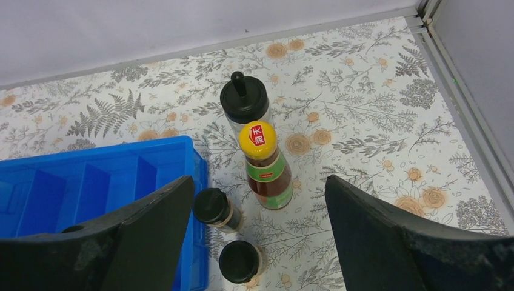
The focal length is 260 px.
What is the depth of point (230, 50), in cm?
52.5
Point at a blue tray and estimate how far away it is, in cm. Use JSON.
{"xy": [63, 188], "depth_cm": 43.3}
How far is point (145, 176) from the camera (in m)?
0.395
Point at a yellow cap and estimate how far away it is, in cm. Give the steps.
Pixel: (257, 134)
Opposite edges: (257, 120), (257, 159)
Size in pixels = 159 − 120 = 39 px
Physical size ≈ 3.4 cm
Distance from the camera = focal length × physical size / size in pixels = 260 × 3.4 / 39 = 22.7 cm
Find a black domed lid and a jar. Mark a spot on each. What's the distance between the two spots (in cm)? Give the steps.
Black domed lid: pixel (243, 97), depth ≈ 33.7 cm
Jar: pixel (216, 212), depth ≈ 28.7 cm
Offset across the image ≈ 13.8 cm
Depth offset = 33.7 − 28.7 = 5.0 cm
Total distance = √(offset across the image² + depth offset²) = √(13.8² + 5.0²) = 14.7 cm
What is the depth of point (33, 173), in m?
0.404
